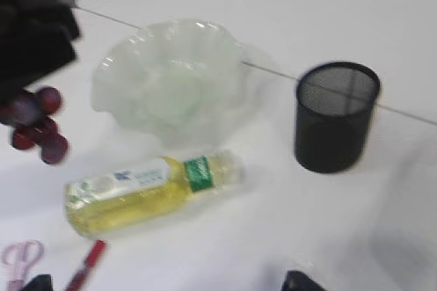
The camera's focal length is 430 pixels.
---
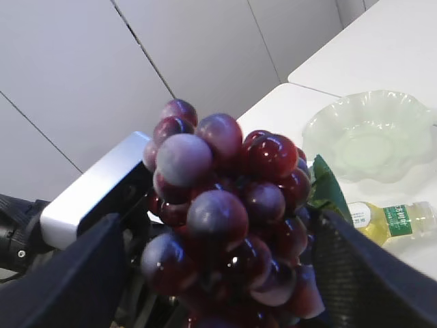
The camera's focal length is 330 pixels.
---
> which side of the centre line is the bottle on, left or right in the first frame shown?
left
